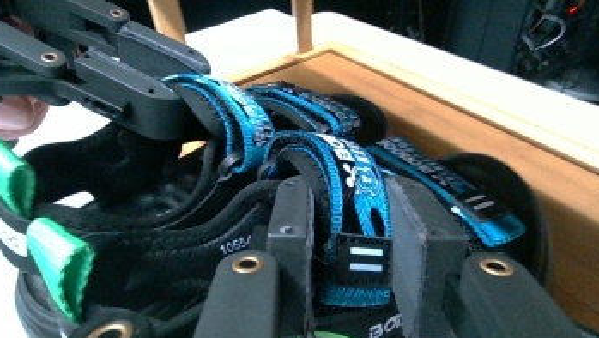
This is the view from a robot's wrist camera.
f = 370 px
camera-to-point at (139, 184) distance - 0.160 m
deeper object, the point at (186, 119) vs the point at (556, 189) - the point at (556, 189)
the point at (182, 211) distance from lens - 0.116 m
the point at (88, 21) depth - 0.168 m
the point at (199, 16)-the point at (141, 206) closer to camera - the point at (141, 206)
